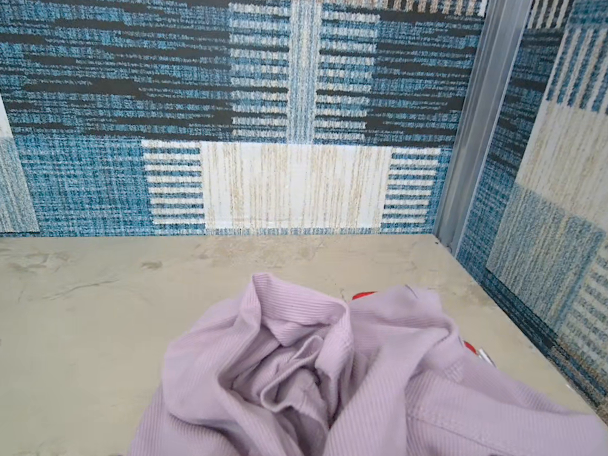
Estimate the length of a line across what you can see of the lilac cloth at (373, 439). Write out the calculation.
Actual span ~ 22.6 cm
Edges: (134, 439), (607, 439)
Apparent span = 607 - 134 = 473 px
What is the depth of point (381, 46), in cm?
43.9
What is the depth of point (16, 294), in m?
0.357
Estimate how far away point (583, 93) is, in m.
0.345
